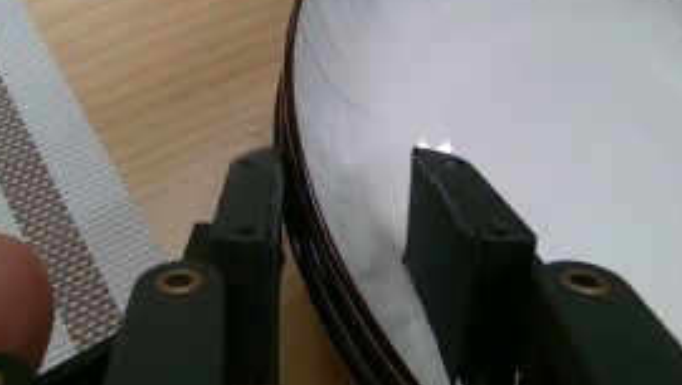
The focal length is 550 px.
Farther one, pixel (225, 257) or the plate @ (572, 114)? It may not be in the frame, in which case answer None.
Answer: The plate @ (572, 114)
